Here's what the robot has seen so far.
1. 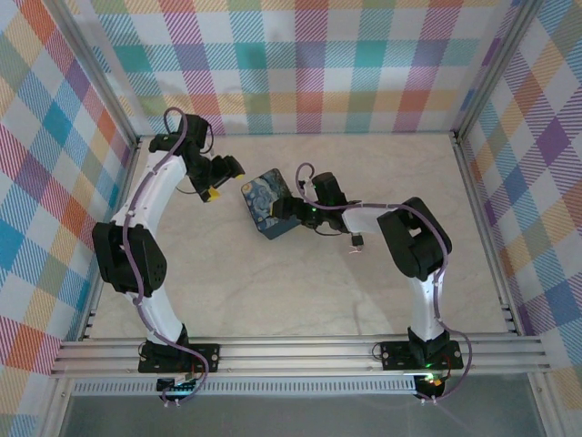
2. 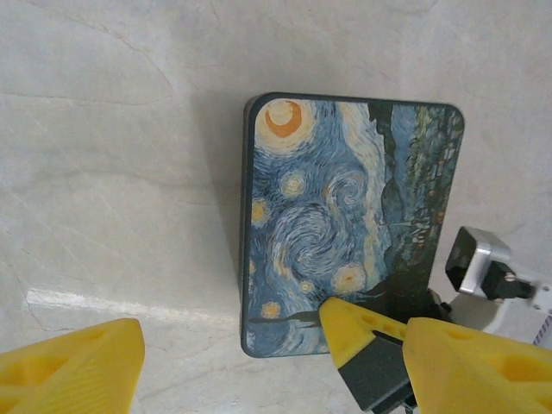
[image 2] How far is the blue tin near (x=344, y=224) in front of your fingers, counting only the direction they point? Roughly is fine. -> 115 mm
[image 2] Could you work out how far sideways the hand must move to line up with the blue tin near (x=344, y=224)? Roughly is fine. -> 45 mm right
